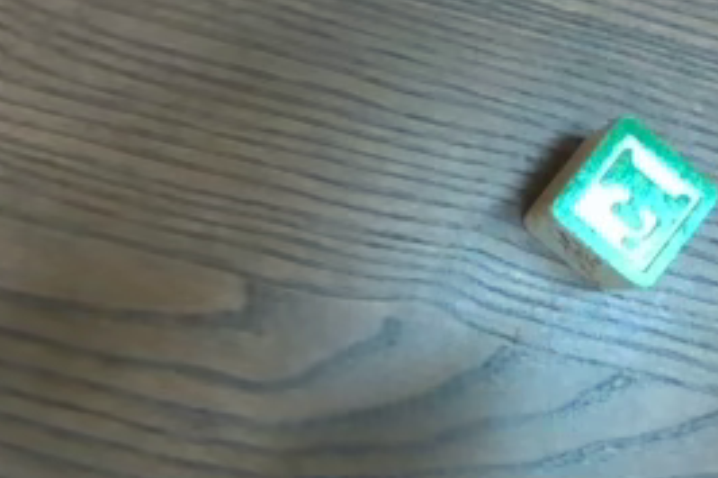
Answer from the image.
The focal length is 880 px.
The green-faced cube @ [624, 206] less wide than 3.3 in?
yes
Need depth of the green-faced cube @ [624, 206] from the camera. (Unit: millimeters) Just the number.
202
